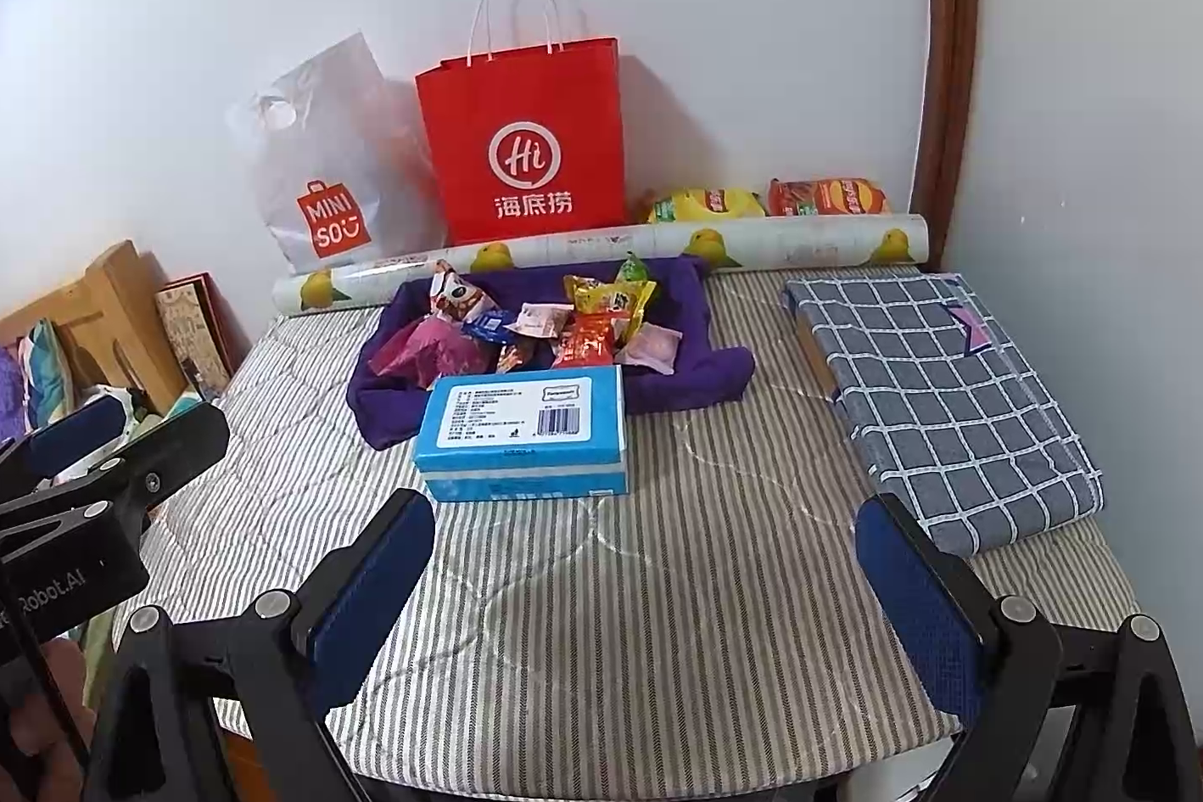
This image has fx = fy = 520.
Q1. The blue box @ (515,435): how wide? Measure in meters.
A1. Something like 0.099m.

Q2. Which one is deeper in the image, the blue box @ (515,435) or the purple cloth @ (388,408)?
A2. It would be the purple cloth.

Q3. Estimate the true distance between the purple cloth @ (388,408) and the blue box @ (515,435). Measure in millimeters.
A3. roughly 152mm

